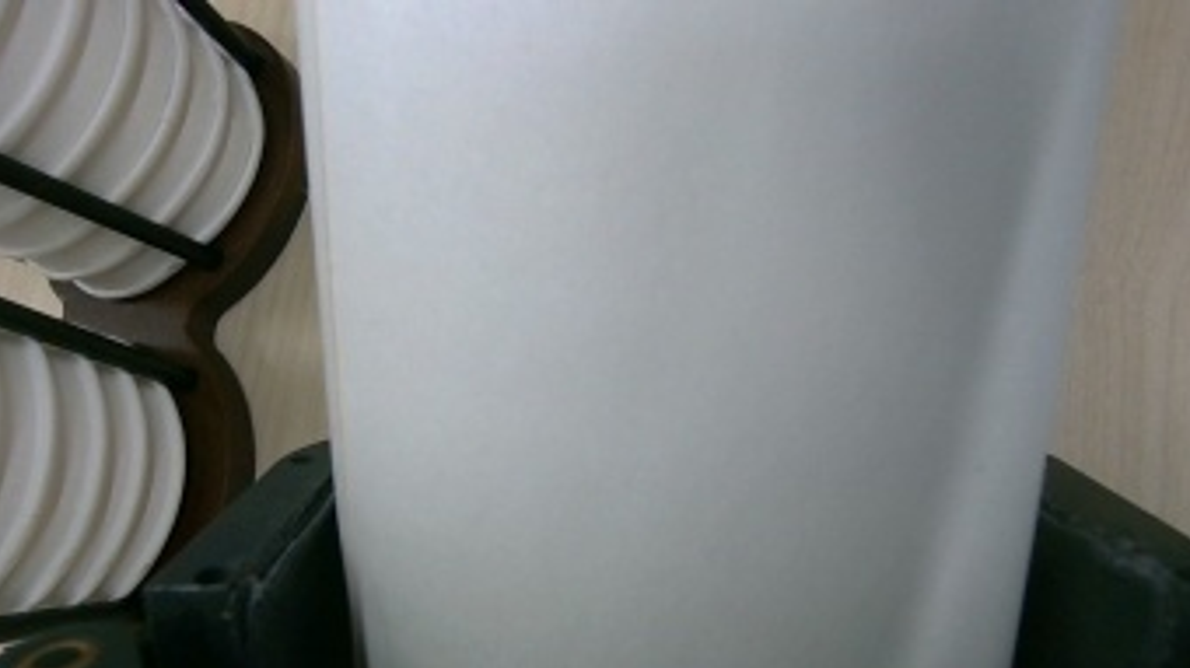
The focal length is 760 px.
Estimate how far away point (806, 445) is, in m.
0.060
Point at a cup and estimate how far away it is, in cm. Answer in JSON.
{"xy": [694, 351], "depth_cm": 5.8}
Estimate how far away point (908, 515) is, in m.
0.064
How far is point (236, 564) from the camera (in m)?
0.069
